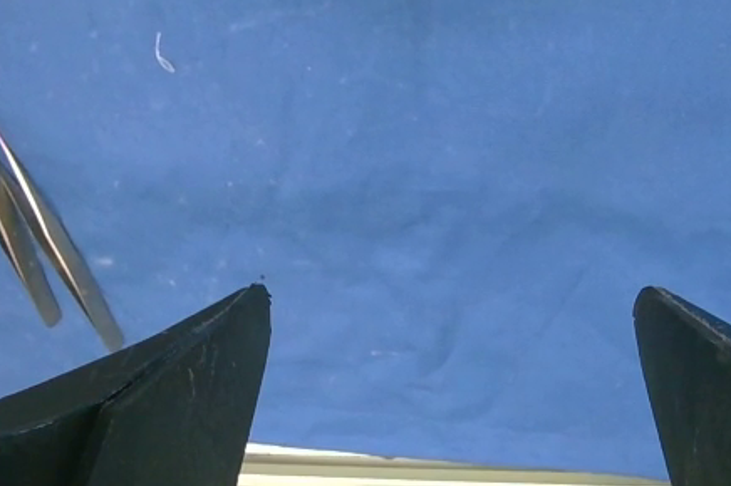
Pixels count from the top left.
How much lateral travel brings the tool tip in line with the thin pointed silver instrument at (x=17, y=213)?
Answer:
left: 20.5 centimetres
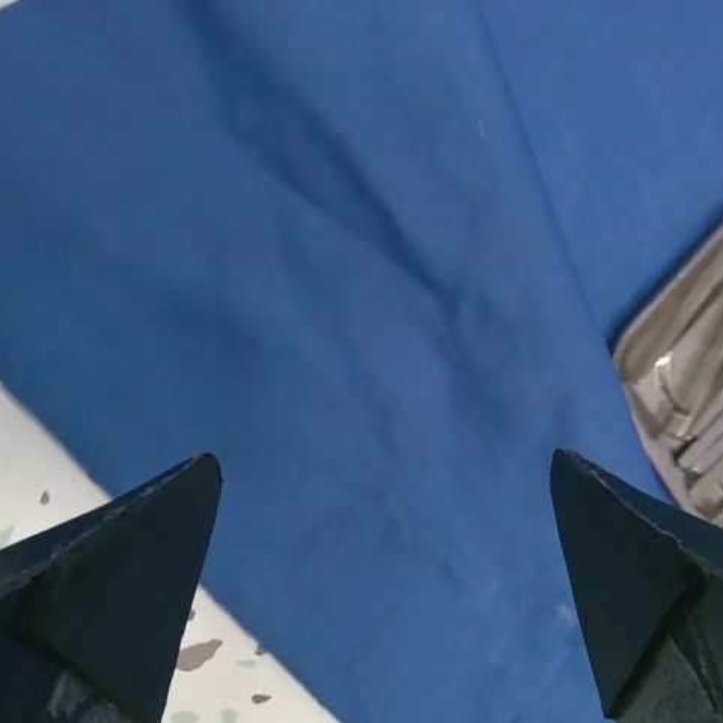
How much lateral travel brings the tool tip in line with the blue cloth at (x=336, y=247)?
Answer:
left: 2.5 centimetres
